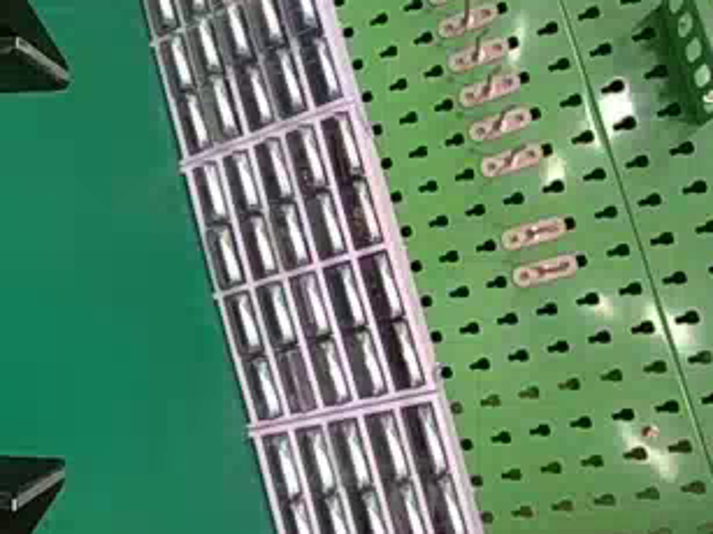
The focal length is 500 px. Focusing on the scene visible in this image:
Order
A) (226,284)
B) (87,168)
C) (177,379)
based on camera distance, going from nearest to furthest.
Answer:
(87,168) < (177,379) < (226,284)

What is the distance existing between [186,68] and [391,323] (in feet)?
1.284

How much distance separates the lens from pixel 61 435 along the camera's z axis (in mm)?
353

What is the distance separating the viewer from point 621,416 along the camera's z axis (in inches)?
25.81

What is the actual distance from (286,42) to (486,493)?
24.50 inches

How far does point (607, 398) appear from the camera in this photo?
65.7 centimetres

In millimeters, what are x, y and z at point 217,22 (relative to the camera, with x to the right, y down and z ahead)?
(-167, -292, 585)

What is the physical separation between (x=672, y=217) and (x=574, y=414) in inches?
10.67

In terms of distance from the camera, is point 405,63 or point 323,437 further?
point 405,63

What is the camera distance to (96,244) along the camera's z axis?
433mm

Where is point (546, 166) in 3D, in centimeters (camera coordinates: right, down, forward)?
(24.2, -13.0, 67.1)

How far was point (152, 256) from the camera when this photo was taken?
0.503 metres

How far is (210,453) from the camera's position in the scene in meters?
0.506

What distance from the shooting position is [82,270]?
410mm

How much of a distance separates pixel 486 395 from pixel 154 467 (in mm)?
434

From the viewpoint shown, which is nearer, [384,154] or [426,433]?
[426,433]

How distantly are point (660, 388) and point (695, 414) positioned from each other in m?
0.048

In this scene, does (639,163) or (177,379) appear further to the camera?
(639,163)

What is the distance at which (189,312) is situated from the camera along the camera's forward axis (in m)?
0.535

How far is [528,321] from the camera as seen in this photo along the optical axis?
2.210 feet

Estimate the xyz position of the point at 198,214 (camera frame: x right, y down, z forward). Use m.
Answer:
(-0.191, -0.063, 0.590)

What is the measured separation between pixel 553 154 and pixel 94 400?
0.600 metres

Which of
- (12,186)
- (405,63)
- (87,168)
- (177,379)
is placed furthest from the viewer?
(405,63)
